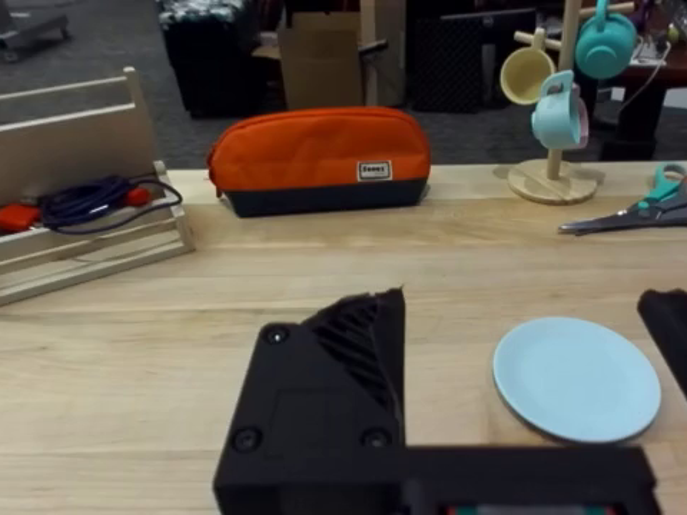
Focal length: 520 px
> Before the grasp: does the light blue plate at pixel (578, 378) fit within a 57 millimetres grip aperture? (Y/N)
N.
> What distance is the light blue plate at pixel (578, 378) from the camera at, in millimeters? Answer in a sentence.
The light blue plate at pixel (578, 378) has a depth from the camera of 374 millimetres.
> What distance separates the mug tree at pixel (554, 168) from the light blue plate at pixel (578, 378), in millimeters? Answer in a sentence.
Measured point to point, the mug tree at pixel (554, 168) and the light blue plate at pixel (578, 378) are 296 millimetres apart.
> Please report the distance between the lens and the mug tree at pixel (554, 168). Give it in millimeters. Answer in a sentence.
The mug tree at pixel (554, 168) sits 595 millimetres from the camera.
